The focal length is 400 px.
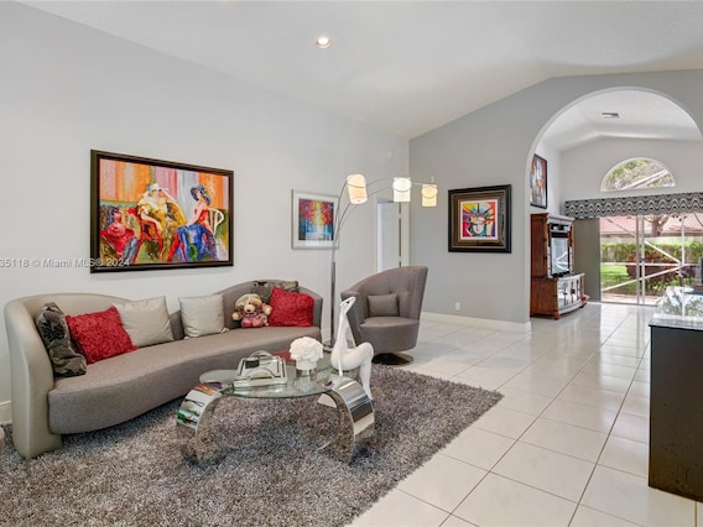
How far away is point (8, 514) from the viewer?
6.31 ft

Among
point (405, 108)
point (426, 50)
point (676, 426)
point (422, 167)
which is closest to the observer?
point (676, 426)

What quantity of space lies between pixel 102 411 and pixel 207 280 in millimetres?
1805

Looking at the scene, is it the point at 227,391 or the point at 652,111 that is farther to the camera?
the point at 652,111

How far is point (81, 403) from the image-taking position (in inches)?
97.0

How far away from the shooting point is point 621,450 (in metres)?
2.39

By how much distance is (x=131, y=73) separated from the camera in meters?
3.58

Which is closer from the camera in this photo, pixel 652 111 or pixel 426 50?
pixel 426 50

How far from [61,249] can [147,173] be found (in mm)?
936

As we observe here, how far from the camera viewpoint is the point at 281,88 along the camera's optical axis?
15.3ft

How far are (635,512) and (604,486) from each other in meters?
0.21

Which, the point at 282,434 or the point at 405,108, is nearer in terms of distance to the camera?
the point at 282,434

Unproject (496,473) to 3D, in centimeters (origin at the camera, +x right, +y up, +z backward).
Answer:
(82, -117, -219)

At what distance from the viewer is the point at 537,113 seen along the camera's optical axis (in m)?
5.38

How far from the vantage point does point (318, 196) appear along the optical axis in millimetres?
5237

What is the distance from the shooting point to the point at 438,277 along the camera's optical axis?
6473 millimetres

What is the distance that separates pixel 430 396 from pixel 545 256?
4.63 meters

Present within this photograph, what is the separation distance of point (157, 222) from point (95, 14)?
168 centimetres

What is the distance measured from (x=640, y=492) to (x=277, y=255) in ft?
12.8

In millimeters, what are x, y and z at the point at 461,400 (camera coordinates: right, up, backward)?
(889, -1105, -3177)

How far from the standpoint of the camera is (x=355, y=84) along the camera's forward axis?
4.79m

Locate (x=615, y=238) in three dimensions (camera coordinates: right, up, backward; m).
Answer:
(5.63, 0.54, -8.23)

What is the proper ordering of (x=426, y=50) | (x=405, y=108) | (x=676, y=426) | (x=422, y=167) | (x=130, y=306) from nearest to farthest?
(x=676, y=426) < (x=130, y=306) < (x=426, y=50) < (x=405, y=108) < (x=422, y=167)
